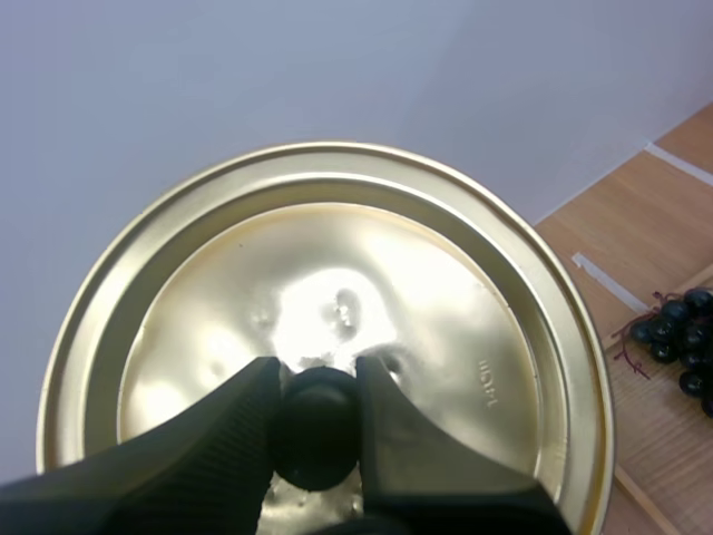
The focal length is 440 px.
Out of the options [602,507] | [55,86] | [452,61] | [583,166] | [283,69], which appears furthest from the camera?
[583,166]

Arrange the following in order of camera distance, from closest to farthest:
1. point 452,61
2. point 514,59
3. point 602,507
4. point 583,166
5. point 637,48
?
point 602,507
point 452,61
point 514,59
point 637,48
point 583,166

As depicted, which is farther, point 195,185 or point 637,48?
point 637,48

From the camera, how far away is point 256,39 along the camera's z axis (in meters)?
0.230

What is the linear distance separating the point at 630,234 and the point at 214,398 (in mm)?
485

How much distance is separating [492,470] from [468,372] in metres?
0.079

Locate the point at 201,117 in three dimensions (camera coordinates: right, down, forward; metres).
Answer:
(-0.092, -0.084, 0.243)

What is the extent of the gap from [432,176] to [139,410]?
0.398 ft

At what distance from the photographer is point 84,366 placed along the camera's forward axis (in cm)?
13.3

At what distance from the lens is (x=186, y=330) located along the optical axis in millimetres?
143

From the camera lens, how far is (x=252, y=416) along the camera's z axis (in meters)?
0.097

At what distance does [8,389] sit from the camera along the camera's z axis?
298 mm

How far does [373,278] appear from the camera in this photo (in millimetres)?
144

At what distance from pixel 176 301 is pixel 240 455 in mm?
72

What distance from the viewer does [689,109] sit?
50.2 cm

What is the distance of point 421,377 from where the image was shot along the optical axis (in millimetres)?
138

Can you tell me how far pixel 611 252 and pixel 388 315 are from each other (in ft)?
1.321

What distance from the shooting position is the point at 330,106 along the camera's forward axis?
27.7 centimetres

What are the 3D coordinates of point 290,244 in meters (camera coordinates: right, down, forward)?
(-0.025, -0.007, 0.145)

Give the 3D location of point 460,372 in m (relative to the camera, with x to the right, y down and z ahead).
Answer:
(0.031, 0.034, 0.139)

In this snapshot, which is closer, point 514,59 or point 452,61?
point 452,61

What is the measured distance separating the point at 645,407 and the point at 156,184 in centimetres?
41.2

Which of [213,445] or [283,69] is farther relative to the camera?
[283,69]
